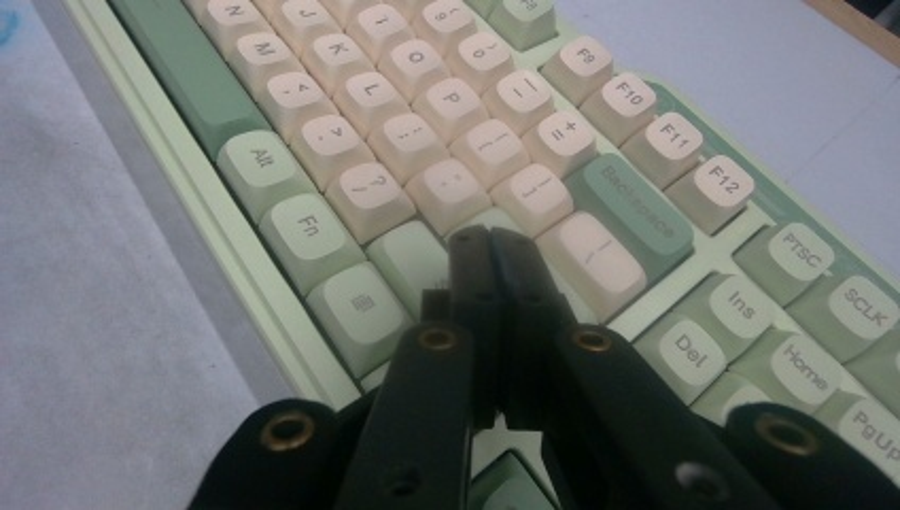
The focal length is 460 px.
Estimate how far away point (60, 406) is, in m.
0.105
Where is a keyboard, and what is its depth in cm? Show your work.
Location: (361, 126)
Opposite edges: (162, 167), (865, 259)
Size in the image = √((865 - 162)² + (259 - 167)²) = 709 px
Actual size ≈ 19.9 cm
Distance = focal length × actual size / size in the image = 460 × 19.9 / 709 = 12.9 cm
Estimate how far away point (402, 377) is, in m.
0.062
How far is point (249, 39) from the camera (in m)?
0.132
